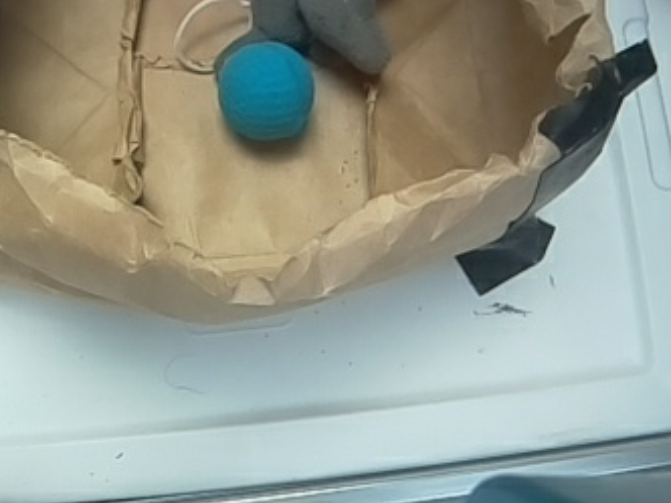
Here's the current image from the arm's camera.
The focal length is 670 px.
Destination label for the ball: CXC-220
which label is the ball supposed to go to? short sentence The ball should go to CXC-220.
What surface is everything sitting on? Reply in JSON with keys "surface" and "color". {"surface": "smooth panel with molded ridges", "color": "white"}
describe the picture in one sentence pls Looking down into an open brown paper bag with a rolled rim and black tape on its side, holding a blue ball and a grey object, on a white surface with some dark specks.
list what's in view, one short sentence A blue ball, a grey object, a white loop of cord, an open brown paper bag, black tape and a white surface.
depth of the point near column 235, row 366 29.4 centimetres
